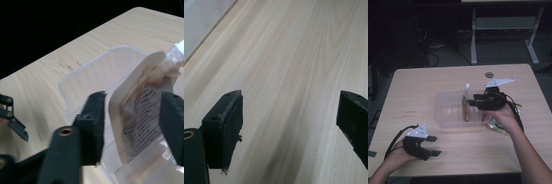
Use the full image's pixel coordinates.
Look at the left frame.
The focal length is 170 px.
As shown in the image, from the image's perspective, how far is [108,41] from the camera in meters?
0.460

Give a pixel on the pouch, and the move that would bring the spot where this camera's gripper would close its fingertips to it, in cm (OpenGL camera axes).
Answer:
(142, 123), offset (2.1, -2.2, -4.0)

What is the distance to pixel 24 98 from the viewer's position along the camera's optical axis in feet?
1.301

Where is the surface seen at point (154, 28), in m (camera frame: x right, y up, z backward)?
(0.172, 0.177, -0.439)

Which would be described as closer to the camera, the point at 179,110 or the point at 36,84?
the point at 179,110

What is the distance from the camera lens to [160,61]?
129 mm

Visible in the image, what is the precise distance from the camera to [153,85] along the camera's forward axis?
136 mm

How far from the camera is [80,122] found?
0.237 ft

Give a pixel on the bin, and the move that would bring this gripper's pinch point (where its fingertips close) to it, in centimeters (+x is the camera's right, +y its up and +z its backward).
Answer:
(84, 80), offset (-3.6, 2.4, -15.4)

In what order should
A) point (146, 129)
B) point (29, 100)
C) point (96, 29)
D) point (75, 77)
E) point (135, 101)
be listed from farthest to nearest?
point (96, 29)
point (29, 100)
point (75, 77)
point (146, 129)
point (135, 101)

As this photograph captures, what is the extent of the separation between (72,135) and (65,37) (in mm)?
1083

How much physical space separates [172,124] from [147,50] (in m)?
0.337

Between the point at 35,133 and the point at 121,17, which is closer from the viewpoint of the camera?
the point at 35,133

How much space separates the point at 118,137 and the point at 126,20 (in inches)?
18.19

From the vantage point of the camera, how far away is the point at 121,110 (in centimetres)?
12.5

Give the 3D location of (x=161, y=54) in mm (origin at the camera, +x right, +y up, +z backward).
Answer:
(55, 30, -126)

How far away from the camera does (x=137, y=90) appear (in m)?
0.128

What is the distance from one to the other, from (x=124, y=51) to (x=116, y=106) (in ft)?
0.523

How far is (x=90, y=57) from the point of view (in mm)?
431
